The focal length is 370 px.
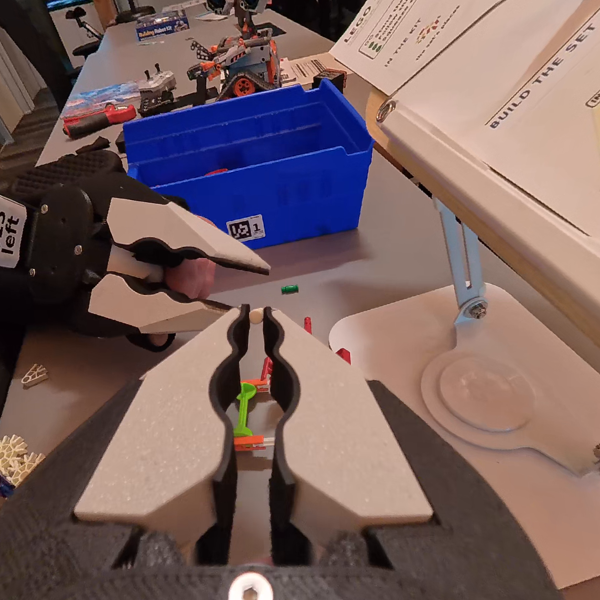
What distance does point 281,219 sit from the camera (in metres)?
0.423

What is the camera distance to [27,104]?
14.500 feet

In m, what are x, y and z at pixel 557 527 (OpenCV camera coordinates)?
(0.147, 0.134, 0.218)

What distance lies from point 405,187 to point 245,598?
52.3cm

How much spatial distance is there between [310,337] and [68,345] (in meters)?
0.341

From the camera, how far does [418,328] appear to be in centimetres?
33.7

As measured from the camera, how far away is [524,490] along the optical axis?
9.21 inches

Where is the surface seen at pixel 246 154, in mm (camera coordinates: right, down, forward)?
(-84, -206, 560)

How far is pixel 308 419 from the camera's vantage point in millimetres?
81

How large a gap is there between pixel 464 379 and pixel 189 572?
27.7 cm

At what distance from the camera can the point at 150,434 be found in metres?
0.072

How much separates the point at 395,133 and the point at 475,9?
83 mm

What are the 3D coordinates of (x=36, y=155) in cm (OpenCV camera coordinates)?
(-241.7, -128.4, 323.8)

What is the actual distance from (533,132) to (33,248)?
0.878 ft

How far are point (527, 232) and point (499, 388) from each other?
0.180m

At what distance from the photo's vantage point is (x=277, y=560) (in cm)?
20.8

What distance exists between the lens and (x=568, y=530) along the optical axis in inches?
8.54

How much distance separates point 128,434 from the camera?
7.1cm
